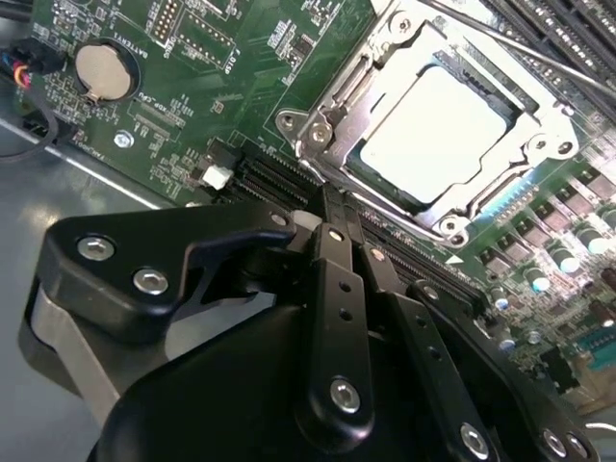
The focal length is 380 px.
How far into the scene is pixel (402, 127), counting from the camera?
5.5 in.
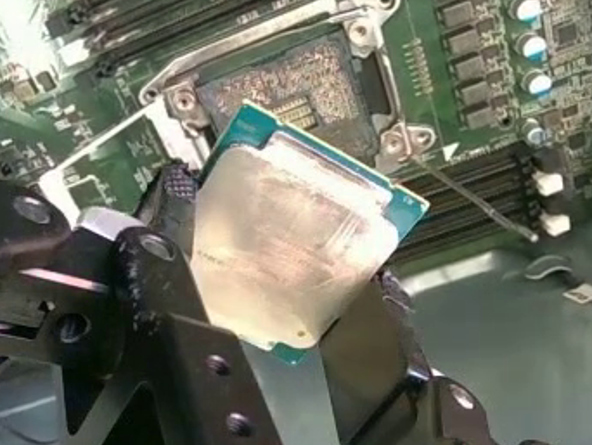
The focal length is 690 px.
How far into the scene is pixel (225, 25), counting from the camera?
10.1 in.
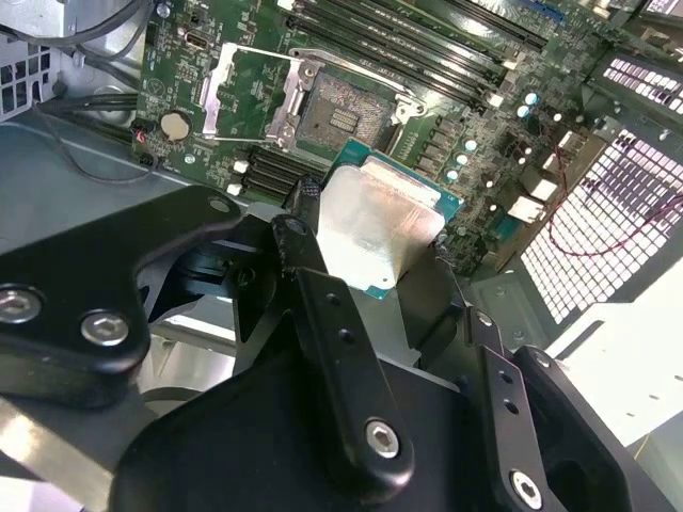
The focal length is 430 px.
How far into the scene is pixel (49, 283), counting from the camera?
2.5 in.
